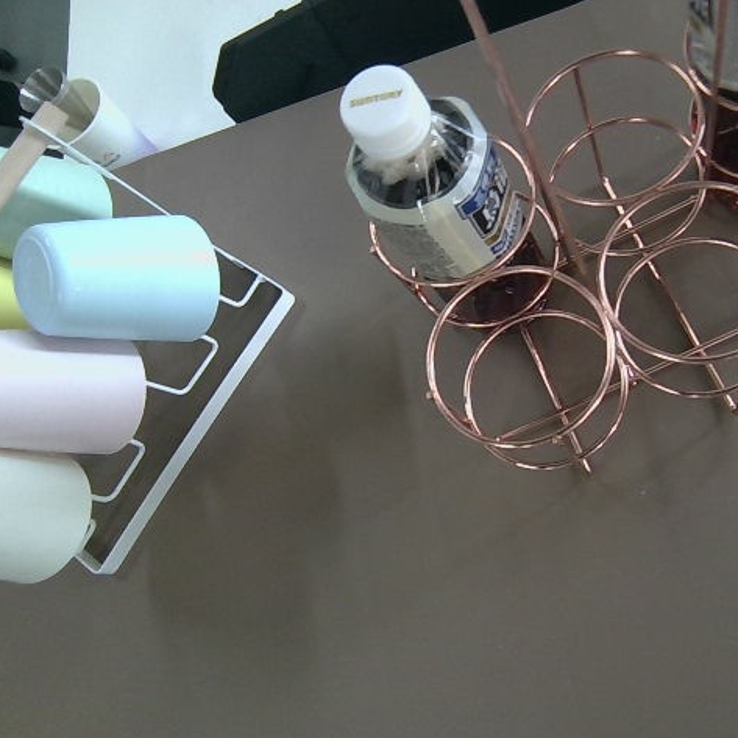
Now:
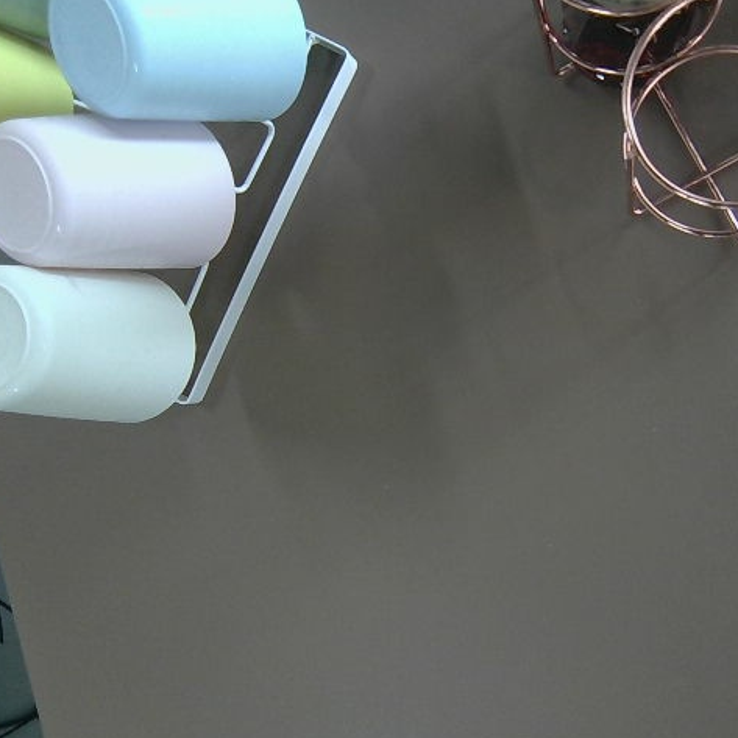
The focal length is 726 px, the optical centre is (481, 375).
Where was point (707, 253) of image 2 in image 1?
[559, 481]
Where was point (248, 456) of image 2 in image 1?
[142, 630]
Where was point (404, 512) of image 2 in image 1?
[264, 704]
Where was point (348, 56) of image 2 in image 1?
[285, 293]
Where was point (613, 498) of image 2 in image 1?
[453, 714]
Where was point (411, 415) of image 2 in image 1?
[285, 607]
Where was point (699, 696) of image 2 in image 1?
out of view
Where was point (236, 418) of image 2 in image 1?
[139, 593]
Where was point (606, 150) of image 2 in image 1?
[481, 384]
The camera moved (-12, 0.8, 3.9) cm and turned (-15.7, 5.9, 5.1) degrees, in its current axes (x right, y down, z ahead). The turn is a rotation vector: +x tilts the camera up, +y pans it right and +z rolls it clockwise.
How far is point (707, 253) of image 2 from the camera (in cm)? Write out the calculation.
In image 1: (559, 481)
Lens distortion: small
Without the rotation = (559, 481) rotated by (15.7, -5.9, -5.1) degrees = (484, 277)
Disparity in x = 484 - 707 = -223 px
Pixels from centre = 484 - 481 = 3 px
Depth = (focal length * move right - pixels from centre * move ahead) / disparity = (726 * (-12) - 3 * 3.9) / (-223) = (-8712 - 11.7) / (-223) = -8723.7 / (-223) = 39.1 cm
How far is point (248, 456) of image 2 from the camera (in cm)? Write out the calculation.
In image 1: (142, 630)
Lens distortion: small
Without the rotation = (142, 630) rotated by (15.7, -5.9, -5.1) degrees = (86, 460)
Disparity in x = 86 - 248 = -162 px
Pixels from centre = 86 - 481 = -395 px
Depth = (focal length * move right - pixels from centre * move ahead) / disparity = (726 * (-12) - (-395) * 3.9) / (-162) = (-8712 - (-1540.5)) / (-162) = -7171.5 / (-162) = 44.3 cm
